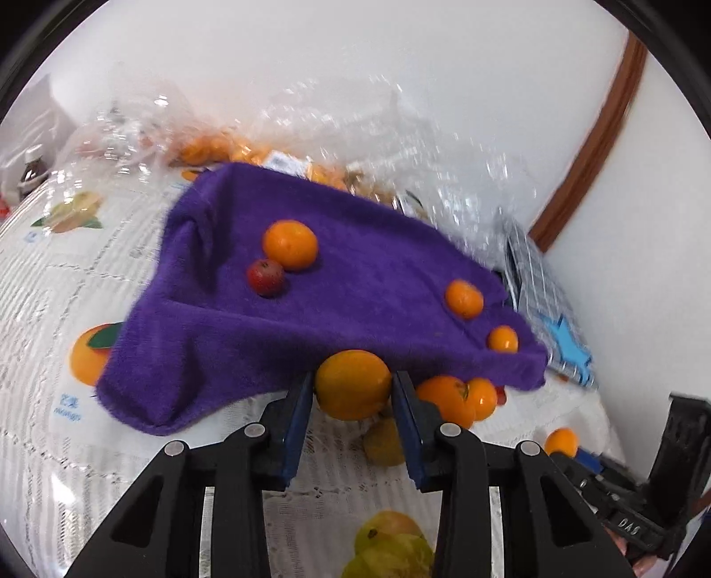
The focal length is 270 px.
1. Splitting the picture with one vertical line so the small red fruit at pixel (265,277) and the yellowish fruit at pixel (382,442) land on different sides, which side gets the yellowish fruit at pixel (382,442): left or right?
right
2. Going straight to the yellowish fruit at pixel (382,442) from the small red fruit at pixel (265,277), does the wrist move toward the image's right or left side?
right
